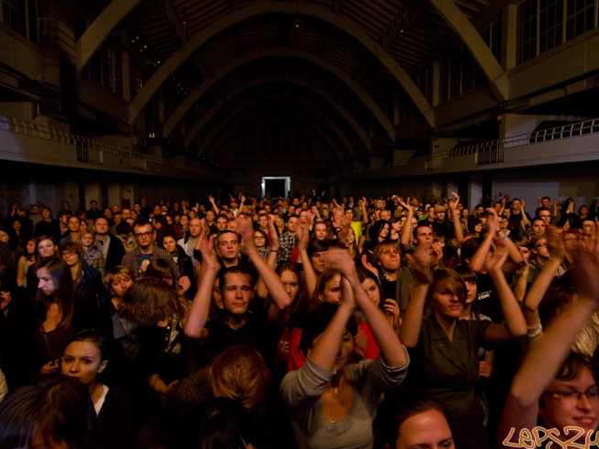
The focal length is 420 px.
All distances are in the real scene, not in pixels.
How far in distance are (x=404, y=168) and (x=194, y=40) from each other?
16.8 m

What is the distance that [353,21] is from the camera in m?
29.6

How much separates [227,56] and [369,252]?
34.9 m

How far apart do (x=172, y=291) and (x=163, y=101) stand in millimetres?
33523

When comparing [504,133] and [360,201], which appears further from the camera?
[504,133]

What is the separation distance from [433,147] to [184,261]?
25753 mm

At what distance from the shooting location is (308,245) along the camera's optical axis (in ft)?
16.2

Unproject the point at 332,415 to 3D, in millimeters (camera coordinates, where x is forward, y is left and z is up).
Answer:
(2067, -164, -940)

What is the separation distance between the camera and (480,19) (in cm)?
2226

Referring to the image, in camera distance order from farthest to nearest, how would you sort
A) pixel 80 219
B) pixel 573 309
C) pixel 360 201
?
pixel 360 201 > pixel 80 219 > pixel 573 309

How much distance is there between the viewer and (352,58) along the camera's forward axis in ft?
115

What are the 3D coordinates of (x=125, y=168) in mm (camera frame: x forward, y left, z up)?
(22070, 8900, 2856)

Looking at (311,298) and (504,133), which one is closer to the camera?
(311,298)

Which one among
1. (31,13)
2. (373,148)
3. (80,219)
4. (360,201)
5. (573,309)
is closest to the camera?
(573,309)

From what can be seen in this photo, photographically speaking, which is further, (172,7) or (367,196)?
(367,196)

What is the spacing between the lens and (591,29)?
49.8 ft

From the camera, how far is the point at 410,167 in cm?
2953

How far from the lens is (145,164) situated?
994 inches

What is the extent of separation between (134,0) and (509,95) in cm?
1818

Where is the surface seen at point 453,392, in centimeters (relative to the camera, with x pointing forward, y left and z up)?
(258, -96, -104)

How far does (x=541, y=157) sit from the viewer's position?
15.4 metres

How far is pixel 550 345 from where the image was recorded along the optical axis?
1.54 m

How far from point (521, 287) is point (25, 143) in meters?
14.7
